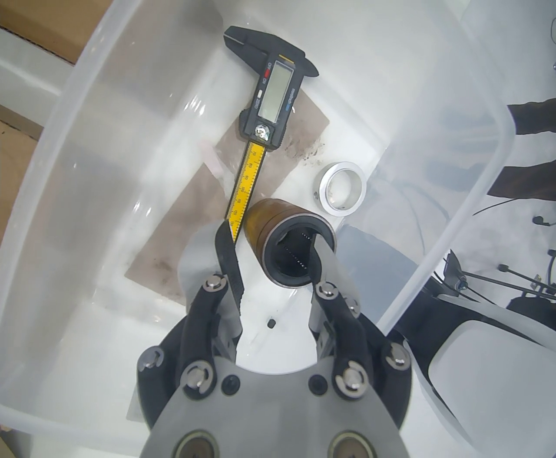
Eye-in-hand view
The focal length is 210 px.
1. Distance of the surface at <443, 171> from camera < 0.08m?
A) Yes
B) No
B)
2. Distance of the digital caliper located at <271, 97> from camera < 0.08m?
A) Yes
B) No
B)
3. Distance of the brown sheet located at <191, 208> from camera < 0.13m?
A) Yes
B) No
B)
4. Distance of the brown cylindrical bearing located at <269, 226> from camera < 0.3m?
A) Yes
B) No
A)
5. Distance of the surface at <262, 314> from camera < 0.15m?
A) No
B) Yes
A)
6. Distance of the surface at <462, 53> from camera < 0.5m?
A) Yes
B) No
A)
